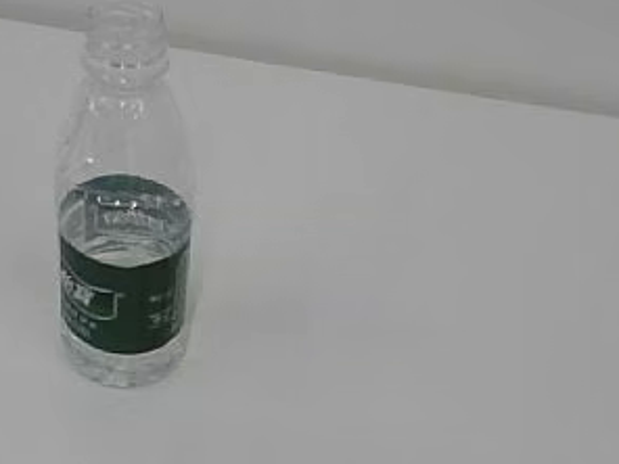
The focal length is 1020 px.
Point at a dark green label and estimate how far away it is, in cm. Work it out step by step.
Position in the image: (126, 310)
Opposite edges: (61, 265), (187, 265)
Span in pixels = 187 - 61 = 126 px
True span ≈ 5.4 cm
Depth = focal length · true span / span in pixels = 1020 · 5.4 / 126 = 43.7 cm
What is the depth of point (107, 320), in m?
0.445
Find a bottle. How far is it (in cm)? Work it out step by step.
Position in the image: (126, 170)
Opposite edges: (125, 3), (125, 385)
Span in pixels = 385 - 3 = 382 px
True span ≈ 16.7 cm
Depth = focal length · true span / span in pixels = 1020 · 16.7 / 382 = 44.6 cm
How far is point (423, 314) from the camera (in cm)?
52.7
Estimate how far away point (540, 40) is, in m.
0.664
